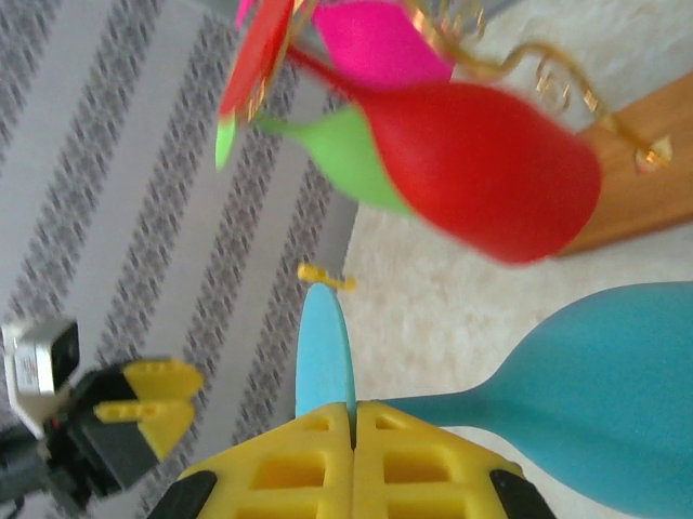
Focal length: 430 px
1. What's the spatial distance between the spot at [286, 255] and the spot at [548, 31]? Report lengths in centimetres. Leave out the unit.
57.1
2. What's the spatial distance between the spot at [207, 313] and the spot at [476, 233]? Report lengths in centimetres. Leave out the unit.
67.4
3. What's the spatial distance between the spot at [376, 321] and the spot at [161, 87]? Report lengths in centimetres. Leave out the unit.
55.5
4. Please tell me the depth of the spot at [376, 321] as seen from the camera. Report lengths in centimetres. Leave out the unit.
67.9
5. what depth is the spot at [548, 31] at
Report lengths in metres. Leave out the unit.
0.515
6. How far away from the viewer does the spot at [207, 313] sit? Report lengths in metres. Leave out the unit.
0.792
